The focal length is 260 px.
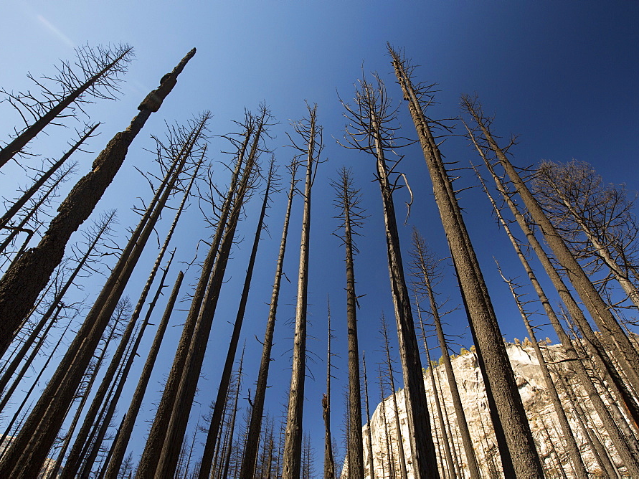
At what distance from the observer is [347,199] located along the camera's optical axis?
13.5 m

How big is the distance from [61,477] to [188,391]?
19.2 feet

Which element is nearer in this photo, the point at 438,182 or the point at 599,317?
the point at 438,182

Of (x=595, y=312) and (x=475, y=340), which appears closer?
(x=475, y=340)

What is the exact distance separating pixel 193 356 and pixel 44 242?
13.3 ft

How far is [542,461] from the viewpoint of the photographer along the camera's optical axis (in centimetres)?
2175

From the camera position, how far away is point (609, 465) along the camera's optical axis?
13.6 meters

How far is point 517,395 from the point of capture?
3769 mm

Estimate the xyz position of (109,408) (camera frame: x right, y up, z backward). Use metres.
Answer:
(-9.75, -7.80, -11.55)

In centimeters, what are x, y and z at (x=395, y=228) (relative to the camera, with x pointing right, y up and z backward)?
(161, 24, -578)

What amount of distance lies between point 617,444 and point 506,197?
9127mm

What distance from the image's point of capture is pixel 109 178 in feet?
17.7

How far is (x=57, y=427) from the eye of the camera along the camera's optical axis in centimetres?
607

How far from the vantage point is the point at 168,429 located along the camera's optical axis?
5.69 meters

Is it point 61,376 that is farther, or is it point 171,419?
point 61,376

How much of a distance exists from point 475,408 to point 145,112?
36488 millimetres

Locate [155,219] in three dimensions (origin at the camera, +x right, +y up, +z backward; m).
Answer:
(-6.29, 0.76, -9.67)

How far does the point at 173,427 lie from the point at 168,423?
8.0 inches

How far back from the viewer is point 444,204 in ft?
19.1

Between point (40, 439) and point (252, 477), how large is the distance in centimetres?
562

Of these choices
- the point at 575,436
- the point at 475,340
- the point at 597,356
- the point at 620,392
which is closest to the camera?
the point at 475,340

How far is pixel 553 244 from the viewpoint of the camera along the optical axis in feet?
30.9

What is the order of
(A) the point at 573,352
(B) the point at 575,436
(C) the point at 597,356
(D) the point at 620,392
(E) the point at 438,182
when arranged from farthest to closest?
(B) the point at 575,436 > (A) the point at 573,352 > (C) the point at 597,356 > (D) the point at 620,392 > (E) the point at 438,182
